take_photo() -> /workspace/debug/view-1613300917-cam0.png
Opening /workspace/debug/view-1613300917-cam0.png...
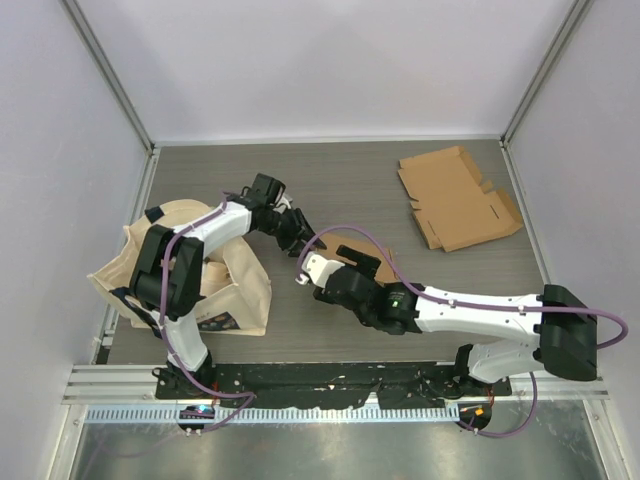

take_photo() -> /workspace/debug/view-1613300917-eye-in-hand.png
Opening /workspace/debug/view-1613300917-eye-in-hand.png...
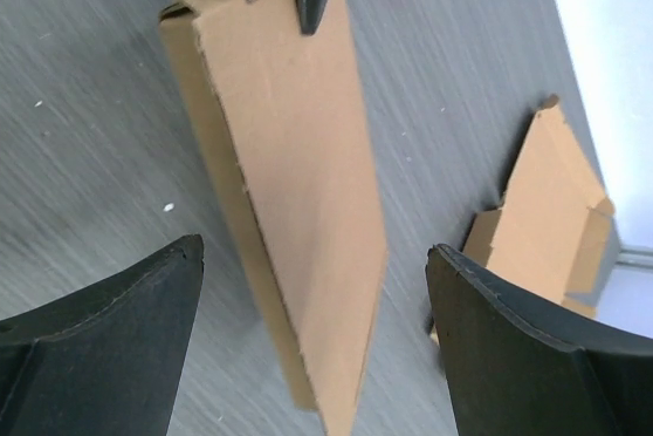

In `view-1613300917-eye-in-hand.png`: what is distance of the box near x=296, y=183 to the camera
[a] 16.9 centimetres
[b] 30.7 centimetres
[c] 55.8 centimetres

a

